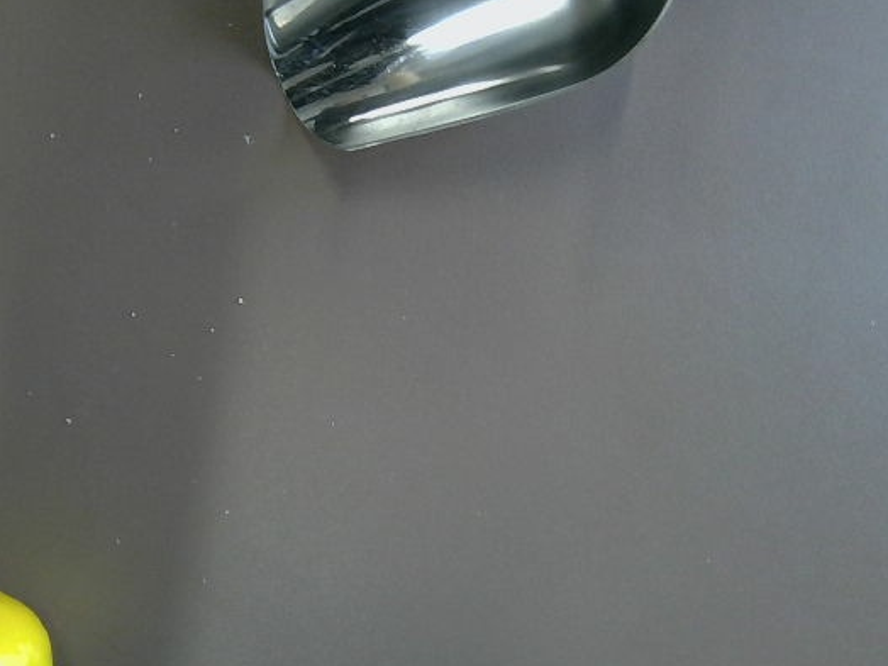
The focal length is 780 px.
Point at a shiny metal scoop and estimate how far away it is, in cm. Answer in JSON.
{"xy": [471, 9], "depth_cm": 27.4}
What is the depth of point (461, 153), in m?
0.31
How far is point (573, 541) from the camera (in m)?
0.32
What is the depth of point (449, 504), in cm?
32.1
